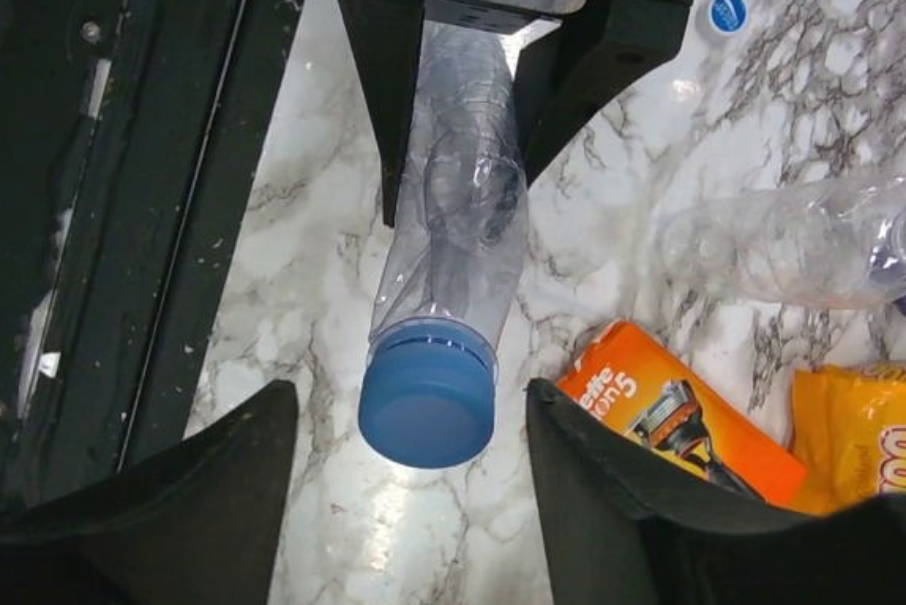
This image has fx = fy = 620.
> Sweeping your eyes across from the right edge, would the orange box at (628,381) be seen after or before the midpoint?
Before.
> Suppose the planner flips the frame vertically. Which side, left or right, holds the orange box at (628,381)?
Right.
